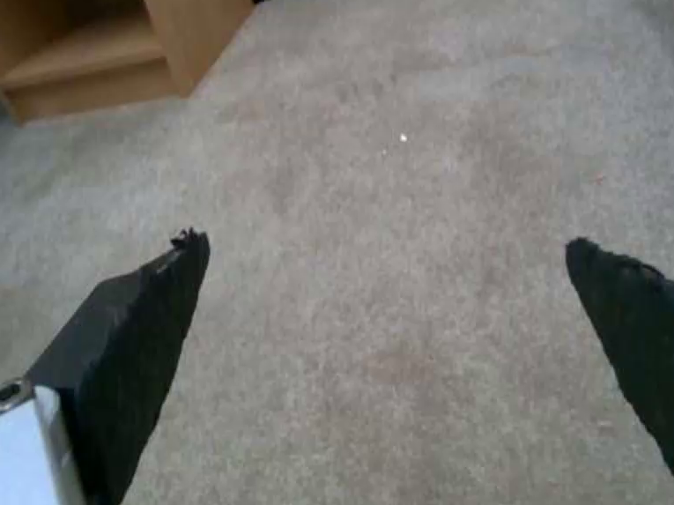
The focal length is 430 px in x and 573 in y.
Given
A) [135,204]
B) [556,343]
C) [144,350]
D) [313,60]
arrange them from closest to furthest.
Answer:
[144,350], [556,343], [135,204], [313,60]

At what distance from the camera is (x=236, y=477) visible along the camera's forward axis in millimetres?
304

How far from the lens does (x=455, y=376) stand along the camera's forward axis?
0.306 metres

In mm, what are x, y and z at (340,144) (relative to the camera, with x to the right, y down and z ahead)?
(5, -99, 529)

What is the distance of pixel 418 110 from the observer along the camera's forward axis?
1.745 feet

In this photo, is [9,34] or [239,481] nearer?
[239,481]

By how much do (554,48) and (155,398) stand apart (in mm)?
592

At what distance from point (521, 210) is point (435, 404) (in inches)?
6.82

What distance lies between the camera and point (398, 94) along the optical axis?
56.8 centimetres

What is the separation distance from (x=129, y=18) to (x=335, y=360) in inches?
31.28

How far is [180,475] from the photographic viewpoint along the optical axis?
0.316m

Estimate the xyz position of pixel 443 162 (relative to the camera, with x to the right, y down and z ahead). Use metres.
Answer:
(0.115, -0.072, 0.457)

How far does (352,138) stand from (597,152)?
0.266 meters

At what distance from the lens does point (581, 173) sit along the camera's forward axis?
1.297 feet

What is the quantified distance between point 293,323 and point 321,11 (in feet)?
1.979

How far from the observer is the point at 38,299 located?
0.495m

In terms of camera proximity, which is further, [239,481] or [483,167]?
[483,167]

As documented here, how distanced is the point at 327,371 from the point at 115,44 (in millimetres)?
696

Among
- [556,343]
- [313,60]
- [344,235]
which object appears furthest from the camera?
[313,60]

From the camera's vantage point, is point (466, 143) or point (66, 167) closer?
point (466, 143)

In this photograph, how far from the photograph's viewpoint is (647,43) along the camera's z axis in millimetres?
497

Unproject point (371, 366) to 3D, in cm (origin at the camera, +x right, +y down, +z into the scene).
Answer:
(2.7, 6.5, 33.0)

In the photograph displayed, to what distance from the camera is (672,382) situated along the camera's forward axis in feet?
0.271
